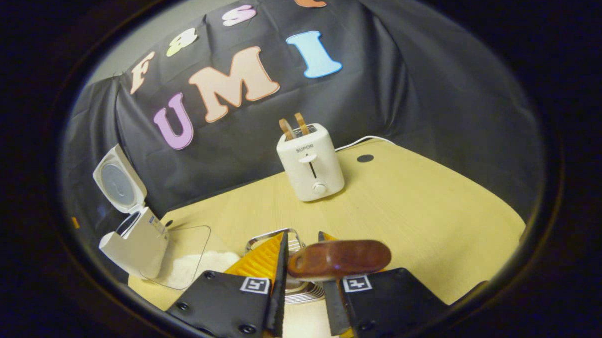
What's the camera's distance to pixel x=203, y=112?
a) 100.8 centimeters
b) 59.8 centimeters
b
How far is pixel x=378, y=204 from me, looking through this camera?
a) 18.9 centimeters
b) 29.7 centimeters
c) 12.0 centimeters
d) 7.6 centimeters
b
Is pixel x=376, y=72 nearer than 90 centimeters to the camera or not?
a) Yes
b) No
a
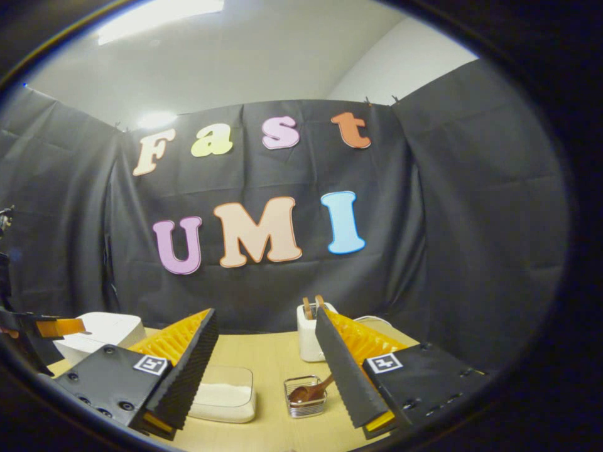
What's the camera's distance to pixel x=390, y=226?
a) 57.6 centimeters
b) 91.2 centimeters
b
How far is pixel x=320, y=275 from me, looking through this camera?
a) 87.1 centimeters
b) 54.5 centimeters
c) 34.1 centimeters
a
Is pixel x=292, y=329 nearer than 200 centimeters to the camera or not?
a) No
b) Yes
b
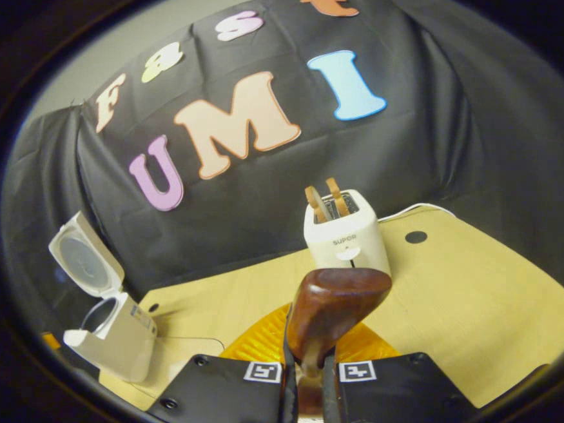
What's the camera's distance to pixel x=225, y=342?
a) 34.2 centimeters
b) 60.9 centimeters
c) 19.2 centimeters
a
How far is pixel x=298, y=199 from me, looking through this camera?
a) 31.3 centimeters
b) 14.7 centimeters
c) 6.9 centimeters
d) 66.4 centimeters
d
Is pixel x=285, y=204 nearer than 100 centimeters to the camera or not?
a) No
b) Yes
b
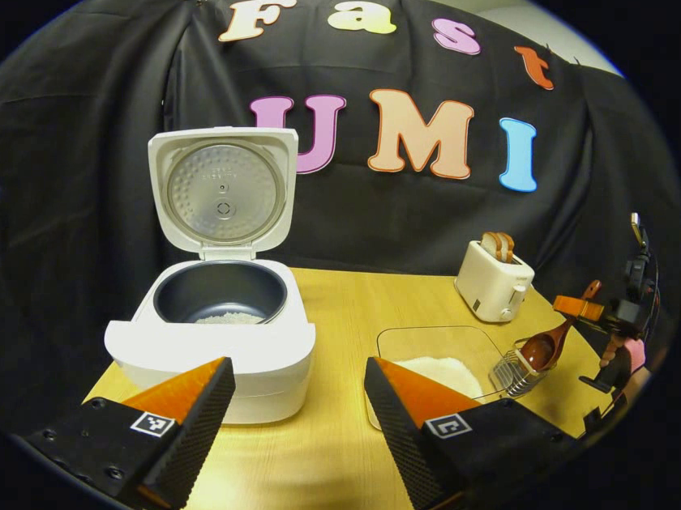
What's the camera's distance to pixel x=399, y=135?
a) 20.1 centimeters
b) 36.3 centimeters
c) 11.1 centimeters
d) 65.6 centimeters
d
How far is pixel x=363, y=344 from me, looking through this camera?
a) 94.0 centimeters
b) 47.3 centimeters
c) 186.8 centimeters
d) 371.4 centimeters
b
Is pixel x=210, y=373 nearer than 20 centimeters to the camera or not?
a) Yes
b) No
a
